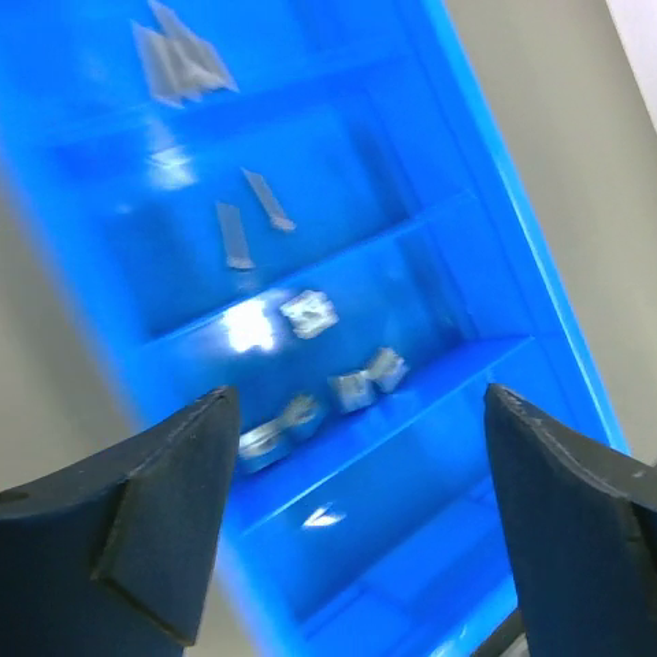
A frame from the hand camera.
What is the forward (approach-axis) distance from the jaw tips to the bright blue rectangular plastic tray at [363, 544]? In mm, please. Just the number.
18
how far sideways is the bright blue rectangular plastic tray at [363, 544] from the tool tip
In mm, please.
3 to the right
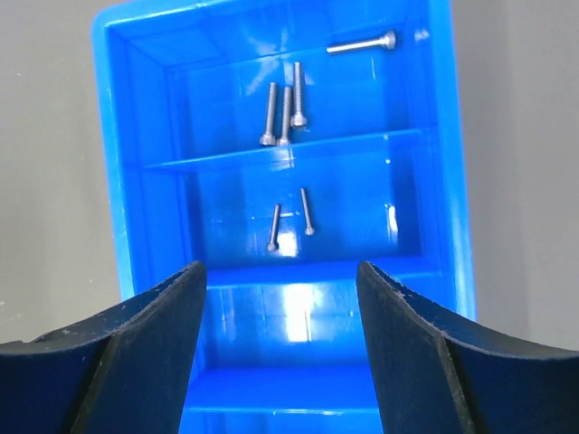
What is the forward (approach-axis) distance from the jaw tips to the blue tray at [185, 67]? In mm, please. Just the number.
185
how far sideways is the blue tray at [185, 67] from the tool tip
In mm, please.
76 to the left
